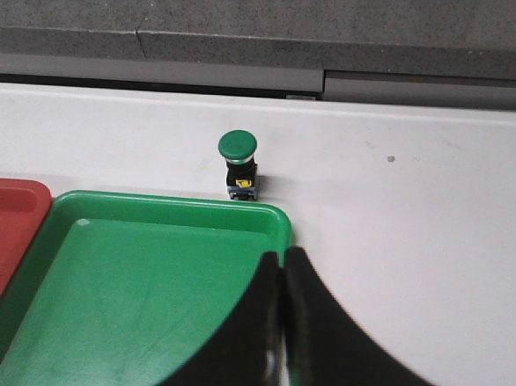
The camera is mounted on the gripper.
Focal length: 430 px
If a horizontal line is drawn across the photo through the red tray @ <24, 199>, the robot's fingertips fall below it.
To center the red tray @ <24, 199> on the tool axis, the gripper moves 27.3 centimeters to the left and 12.4 centimeters down.
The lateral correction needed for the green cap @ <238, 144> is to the left.
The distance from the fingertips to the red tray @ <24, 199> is 43.7 centimeters.
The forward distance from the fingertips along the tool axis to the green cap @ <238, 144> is 30.4 centimeters.
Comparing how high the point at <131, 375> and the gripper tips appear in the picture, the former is lower.
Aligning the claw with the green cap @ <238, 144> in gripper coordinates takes 4.5 centimeters to the left and 5.9 centimeters down.
